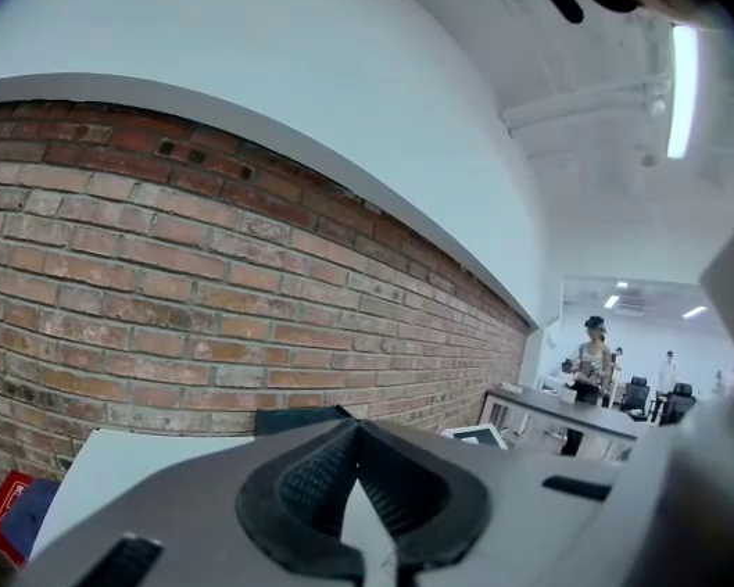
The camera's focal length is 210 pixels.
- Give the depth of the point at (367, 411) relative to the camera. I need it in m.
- I'd estimate 0.660 meters.
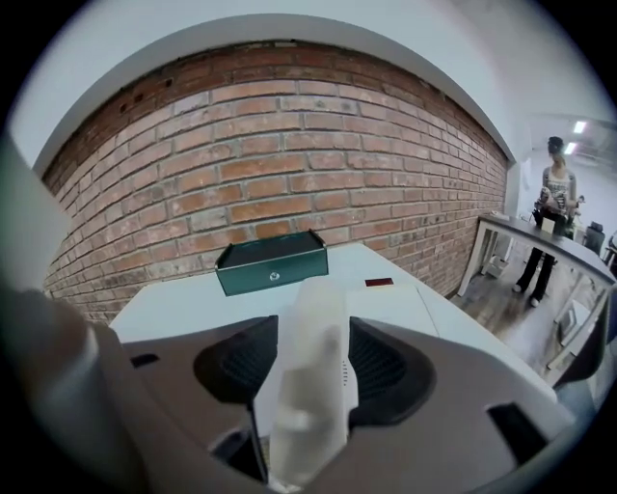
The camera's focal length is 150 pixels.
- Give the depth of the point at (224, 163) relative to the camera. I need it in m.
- I'd estimate 0.325 meters.
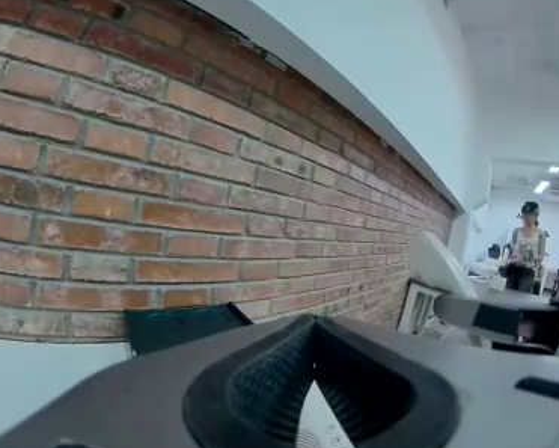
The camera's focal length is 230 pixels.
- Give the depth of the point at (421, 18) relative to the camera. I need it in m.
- I'd estimate 0.722 meters.
